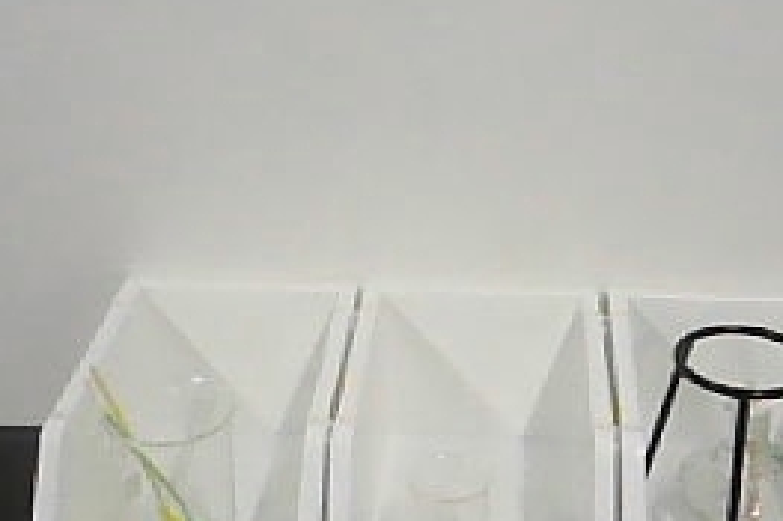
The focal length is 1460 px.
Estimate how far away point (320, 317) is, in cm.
95.3
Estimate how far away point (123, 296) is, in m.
0.961
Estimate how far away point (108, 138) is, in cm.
92.4
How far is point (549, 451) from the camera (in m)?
0.978
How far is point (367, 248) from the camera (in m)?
0.954
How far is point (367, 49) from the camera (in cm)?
89.6
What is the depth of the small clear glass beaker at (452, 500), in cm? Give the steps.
Edge pixels: (412, 500), (492, 500)
True size ≈ 5.0 cm
Size in pixels = 492 − 412 = 80 px
Depth = focal length × true size ÷ size in pixels = 1460 × 5.0 ÷ 80 = 91.2 cm
